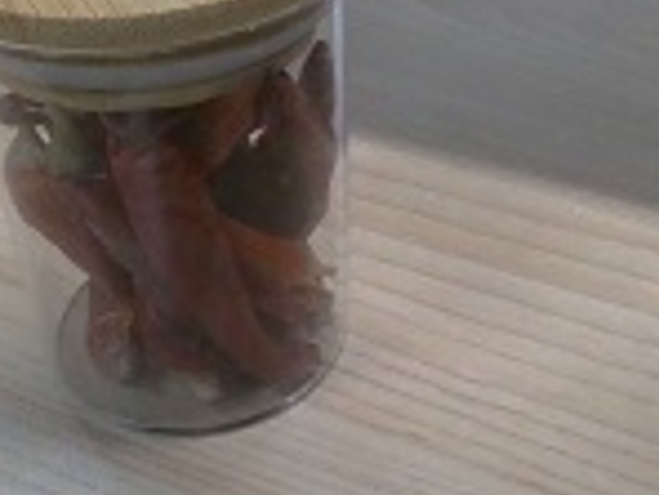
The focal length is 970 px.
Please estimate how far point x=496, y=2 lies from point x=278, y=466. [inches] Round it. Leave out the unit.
9
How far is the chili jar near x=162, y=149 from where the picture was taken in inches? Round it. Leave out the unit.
6
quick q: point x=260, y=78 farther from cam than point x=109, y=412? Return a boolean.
False
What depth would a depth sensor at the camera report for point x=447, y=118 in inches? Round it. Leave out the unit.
11
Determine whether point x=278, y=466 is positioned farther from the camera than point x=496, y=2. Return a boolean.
False
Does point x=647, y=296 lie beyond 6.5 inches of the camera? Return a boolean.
True
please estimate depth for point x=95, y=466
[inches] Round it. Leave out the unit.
7
